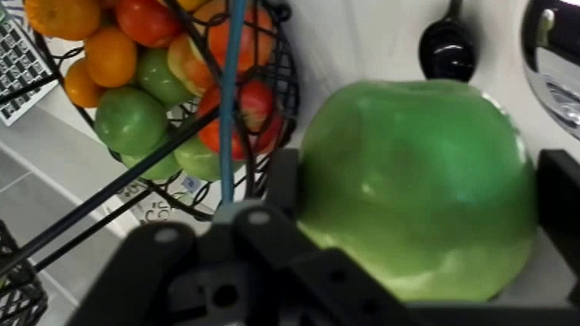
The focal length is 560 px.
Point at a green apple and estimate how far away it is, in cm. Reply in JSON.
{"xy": [157, 81], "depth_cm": 53.1}
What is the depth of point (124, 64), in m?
0.518
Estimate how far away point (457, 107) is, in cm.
15.6
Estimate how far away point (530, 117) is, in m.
0.361
